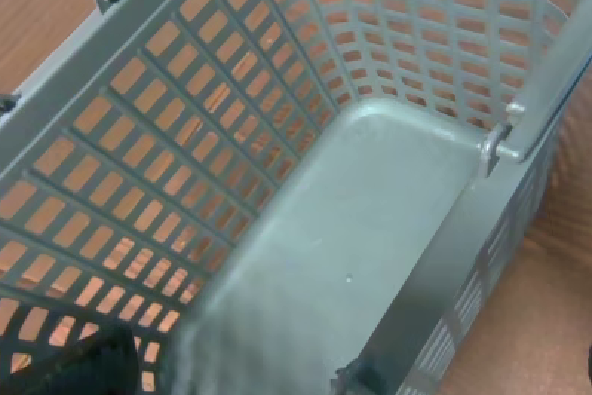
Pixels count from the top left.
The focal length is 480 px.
1. How far left or right should I steer the arm to line up with the grey basket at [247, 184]?
A: 4.4 inches to the left
B: 4.4 inches to the right
A
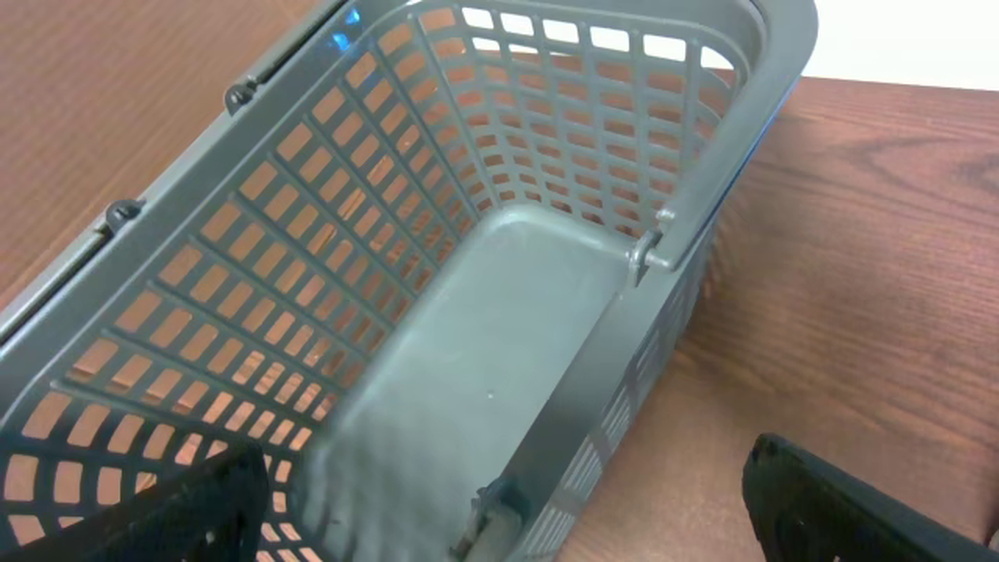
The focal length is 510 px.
2. How far left or right should I steer the arm to line up with the grey basket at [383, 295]?
A: 4.4 inches to the left
B: 4.4 inches to the right
A
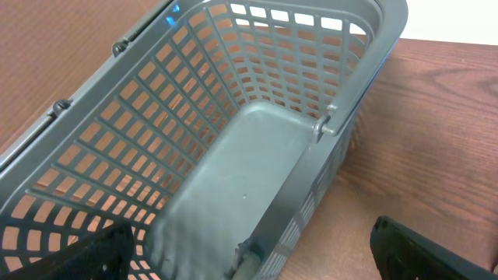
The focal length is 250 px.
3. How far left or right should I steer the arm to line up with the grey basket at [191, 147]?
A: 4.4 inches to the right
B: 4.4 inches to the left
B
